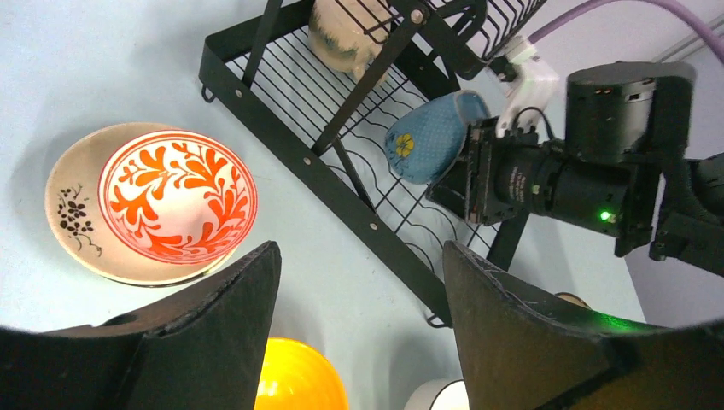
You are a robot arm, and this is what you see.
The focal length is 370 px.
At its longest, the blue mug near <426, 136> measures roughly 116mm.
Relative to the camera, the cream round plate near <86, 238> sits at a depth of 288mm.
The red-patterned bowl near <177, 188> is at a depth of 329mm.
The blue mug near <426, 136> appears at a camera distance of 373mm.
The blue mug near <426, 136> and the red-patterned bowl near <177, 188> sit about 242mm from each other.
